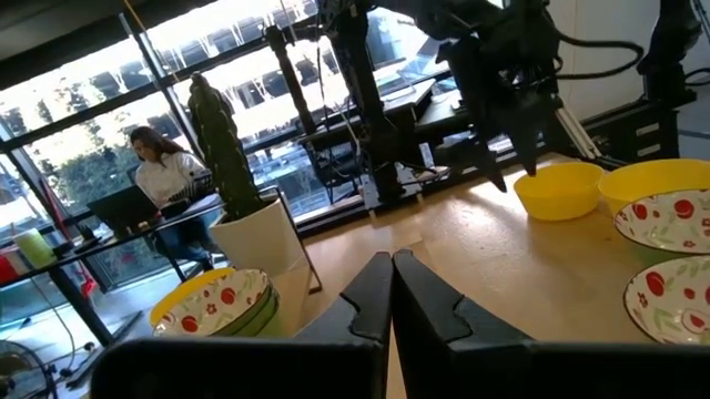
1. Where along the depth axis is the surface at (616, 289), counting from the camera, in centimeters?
Approx. 35.7 cm
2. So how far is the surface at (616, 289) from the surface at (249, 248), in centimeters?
Approx. 48.9 cm
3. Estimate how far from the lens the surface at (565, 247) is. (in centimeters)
Approx. 45.0 cm
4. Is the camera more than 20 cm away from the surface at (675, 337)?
Yep
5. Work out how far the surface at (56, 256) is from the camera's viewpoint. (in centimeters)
Approx. 208.3 cm
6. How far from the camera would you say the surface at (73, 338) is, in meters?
Approx. 2.666 m
